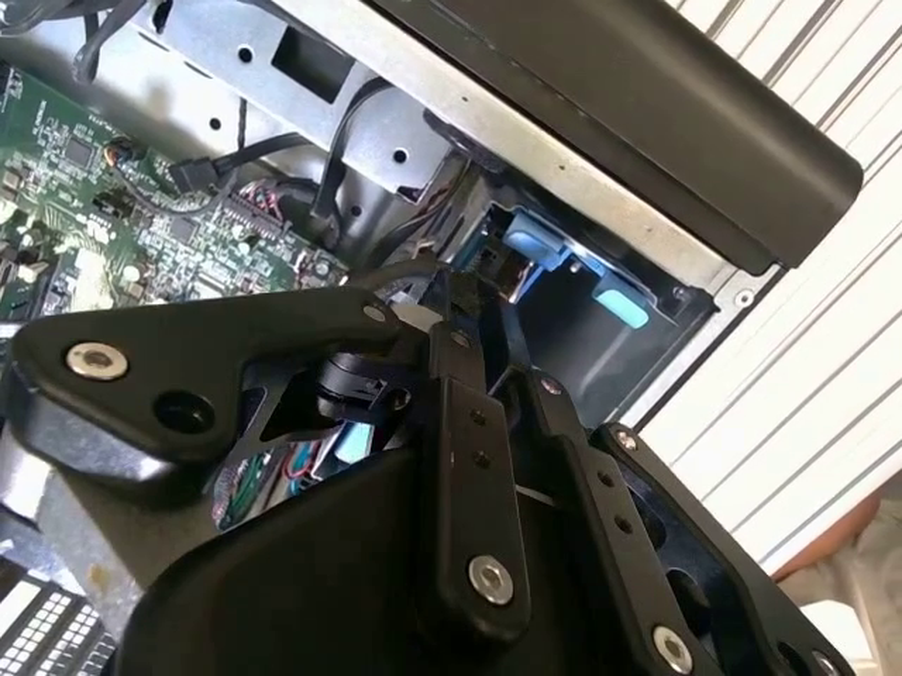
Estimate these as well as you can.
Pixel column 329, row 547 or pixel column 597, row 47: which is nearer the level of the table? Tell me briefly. The one that's lower is pixel column 597, row 47.
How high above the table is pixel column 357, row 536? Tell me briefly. Pixel column 357, row 536 is 250 mm above the table.
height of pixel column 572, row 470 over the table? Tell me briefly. Relative to the table, the height of pixel column 572, row 470 is 229 mm.
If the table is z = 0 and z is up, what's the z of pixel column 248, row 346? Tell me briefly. Pixel column 248, row 346 is 228 mm above the table.
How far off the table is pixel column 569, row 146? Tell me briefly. Measured up from the table, pixel column 569, row 146 is at 166 mm.
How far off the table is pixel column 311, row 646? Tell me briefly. Relative to the table, the height of pixel column 311, row 646 is 265 mm.
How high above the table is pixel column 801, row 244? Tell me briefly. Measured up from the table, pixel column 801, row 244 is at 169 mm.
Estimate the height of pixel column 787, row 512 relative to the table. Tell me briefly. Measured up from the table, pixel column 787, row 512 is at 0 mm.
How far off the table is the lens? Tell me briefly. The lens's height over the table is 304 mm.
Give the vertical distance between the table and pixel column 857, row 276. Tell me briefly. Measured up from the table, pixel column 857, row 276 is at 0 mm.
